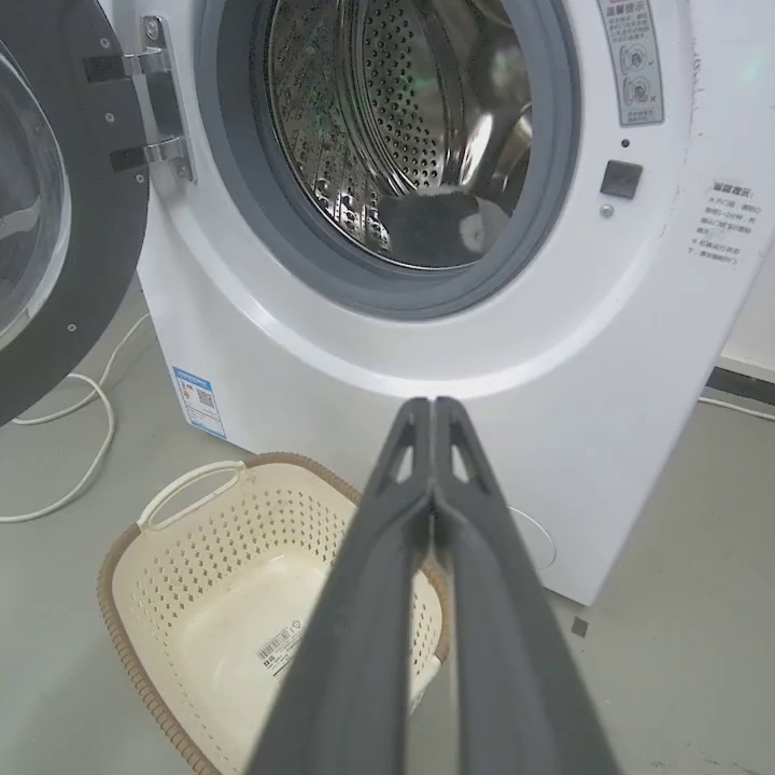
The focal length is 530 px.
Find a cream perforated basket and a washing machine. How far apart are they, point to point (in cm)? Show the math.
Cream perforated basket: pixel (164, 560), depth ≈ 53.9 cm
Washing machine: pixel (343, 388), depth ≈ 57.3 cm
Gap in the image plane ≈ 25.4 cm
Depth gap = 57.3 − 53.9 = 3.4 cm
Distance = √(gap in the image plane² + depth gap²) = √(25.4² + 3.4²) = 25.6 cm
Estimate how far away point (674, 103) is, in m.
0.307
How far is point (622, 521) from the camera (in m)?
0.492
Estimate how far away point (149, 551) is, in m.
0.519
